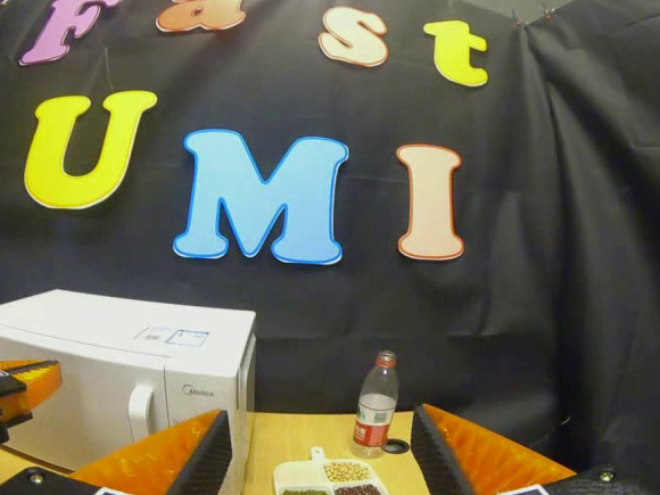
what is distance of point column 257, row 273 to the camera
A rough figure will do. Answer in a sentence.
Point column 257, row 273 is at a depth of 0.71 m.
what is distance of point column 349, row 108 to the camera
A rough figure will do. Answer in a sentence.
Point column 349, row 108 is at a depth of 0.77 m.
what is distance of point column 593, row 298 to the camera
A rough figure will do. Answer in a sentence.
Point column 593, row 298 is at a depth of 0.64 m.
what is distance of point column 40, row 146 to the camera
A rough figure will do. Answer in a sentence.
Point column 40, row 146 is at a depth of 0.62 m.
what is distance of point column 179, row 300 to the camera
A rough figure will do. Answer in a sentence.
Point column 179, row 300 is at a depth of 0.68 m.
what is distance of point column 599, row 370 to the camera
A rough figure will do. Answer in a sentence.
Point column 599, row 370 is at a depth of 0.58 m.
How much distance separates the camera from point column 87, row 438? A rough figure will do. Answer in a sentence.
Seen from the camera, point column 87, row 438 lies at a depth of 0.31 m.
